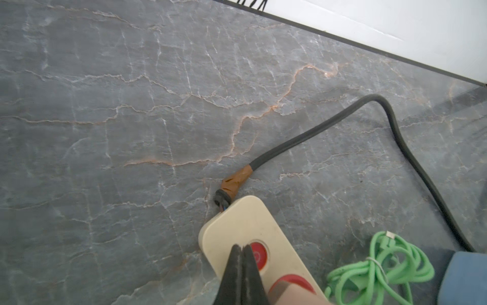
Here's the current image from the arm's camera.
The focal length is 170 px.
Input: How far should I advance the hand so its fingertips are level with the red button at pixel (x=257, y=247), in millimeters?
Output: 6 millimeters
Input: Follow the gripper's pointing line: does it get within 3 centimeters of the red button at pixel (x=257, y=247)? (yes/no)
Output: yes
